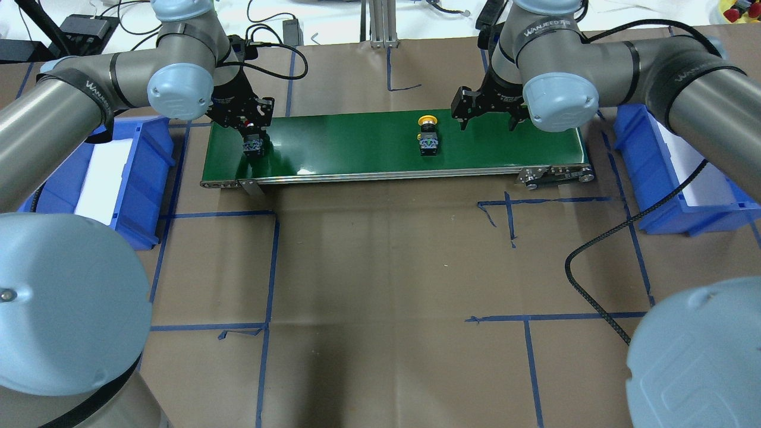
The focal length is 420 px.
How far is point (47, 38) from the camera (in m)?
1.201
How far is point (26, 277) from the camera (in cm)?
23.4
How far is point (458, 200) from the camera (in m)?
0.883
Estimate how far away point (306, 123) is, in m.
0.901
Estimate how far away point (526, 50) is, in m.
0.503
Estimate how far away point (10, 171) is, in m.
0.399
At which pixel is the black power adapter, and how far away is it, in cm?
(293, 35), 120.8 cm
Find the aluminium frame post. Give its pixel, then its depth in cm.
(383, 18), 98.6 cm
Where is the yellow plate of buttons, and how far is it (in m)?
(734, 11), 1.125 m
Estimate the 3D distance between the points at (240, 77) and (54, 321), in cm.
55.6
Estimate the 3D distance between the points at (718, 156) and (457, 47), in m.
0.779
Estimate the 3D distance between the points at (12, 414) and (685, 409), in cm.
38.6
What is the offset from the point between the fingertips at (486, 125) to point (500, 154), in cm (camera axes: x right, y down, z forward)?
4.2, 4.7, 5.4
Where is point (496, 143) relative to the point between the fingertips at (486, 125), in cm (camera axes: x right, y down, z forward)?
3.9, 2.2, 7.2
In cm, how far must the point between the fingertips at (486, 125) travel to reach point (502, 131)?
9.3
